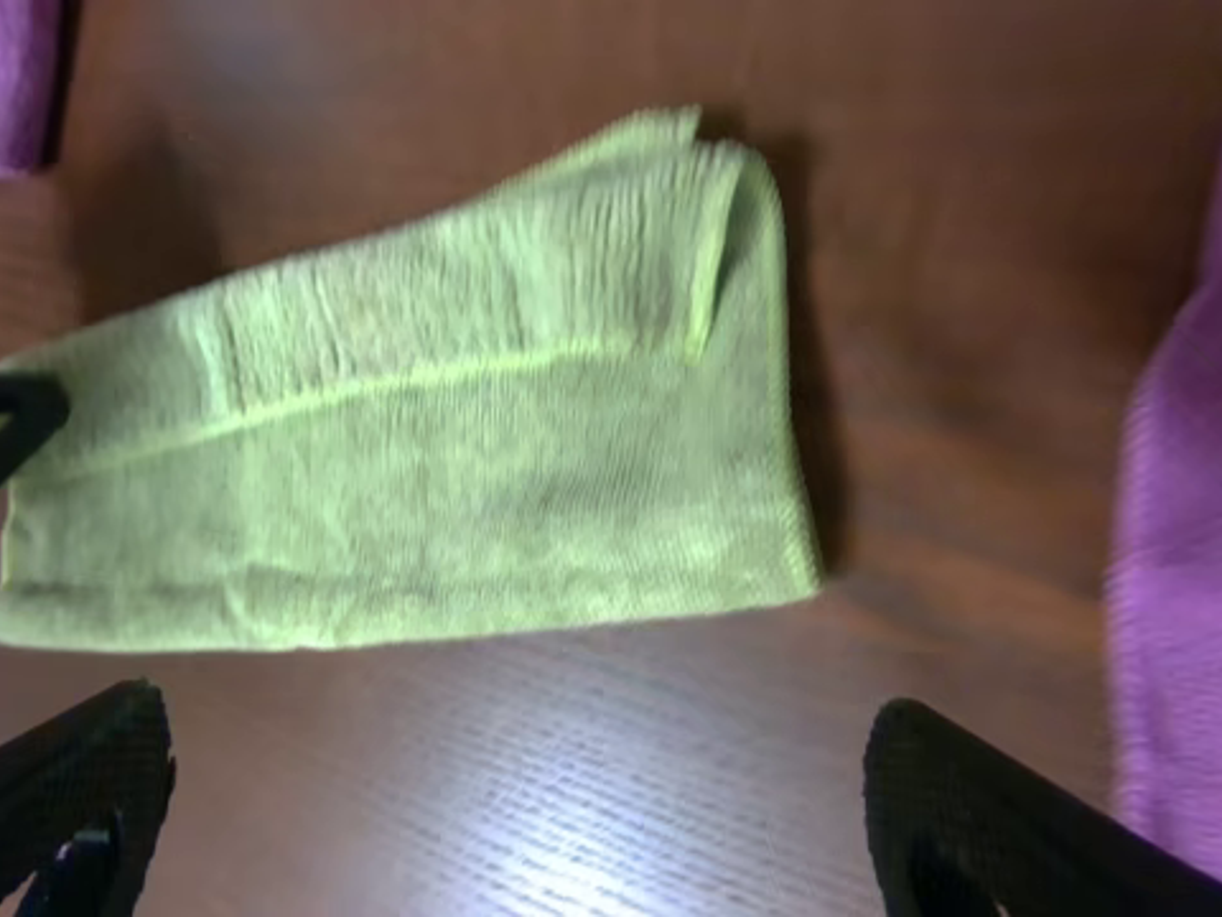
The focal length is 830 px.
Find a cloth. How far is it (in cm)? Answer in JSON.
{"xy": [428, 436], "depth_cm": 23.8}
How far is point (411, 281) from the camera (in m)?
0.239
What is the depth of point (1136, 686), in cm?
16.1
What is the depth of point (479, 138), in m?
0.244
